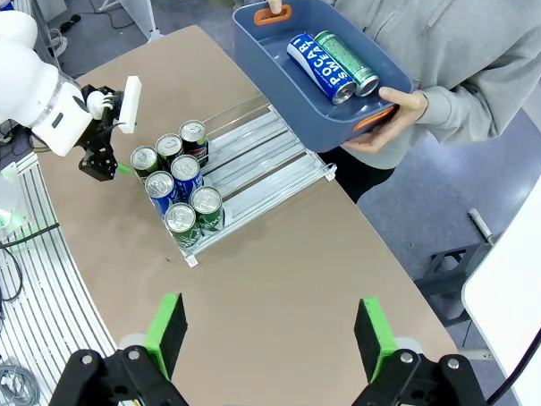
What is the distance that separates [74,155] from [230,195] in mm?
414

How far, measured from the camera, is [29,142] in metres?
1.616

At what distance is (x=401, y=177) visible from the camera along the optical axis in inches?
72.17

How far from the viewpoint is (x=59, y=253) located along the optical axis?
71.8 centimetres

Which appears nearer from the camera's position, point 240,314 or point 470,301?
point 240,314

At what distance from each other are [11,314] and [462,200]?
2.316 meters

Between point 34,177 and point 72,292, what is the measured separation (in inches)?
15.34

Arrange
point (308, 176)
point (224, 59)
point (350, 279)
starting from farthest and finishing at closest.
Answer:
point (224, 59) > point (308, 176) > point (350, 279)

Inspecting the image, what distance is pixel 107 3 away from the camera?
2179 millimetres

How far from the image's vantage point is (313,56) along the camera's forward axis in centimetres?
51.1

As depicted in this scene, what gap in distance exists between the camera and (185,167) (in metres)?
0.551

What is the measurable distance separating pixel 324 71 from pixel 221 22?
206.7 centimetres

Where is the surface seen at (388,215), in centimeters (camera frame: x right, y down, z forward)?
(66.6, 7.0, 173.2)

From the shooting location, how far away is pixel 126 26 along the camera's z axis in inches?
82.00

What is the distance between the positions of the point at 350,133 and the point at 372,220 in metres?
1.336

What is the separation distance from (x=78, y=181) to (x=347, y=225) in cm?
63.3

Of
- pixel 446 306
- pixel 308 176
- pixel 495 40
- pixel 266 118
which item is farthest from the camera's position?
pixel 446 306

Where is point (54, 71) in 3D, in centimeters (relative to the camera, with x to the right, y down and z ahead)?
(-26.7, -16.6, 31.1)

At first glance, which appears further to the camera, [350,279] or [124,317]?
[350,279]

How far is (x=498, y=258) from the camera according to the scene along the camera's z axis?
0.712 m

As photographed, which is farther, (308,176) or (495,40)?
(308,176)

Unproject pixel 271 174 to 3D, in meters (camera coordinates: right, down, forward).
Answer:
(0.002, -0.063, 0.715)

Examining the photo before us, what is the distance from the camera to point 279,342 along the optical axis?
587mm
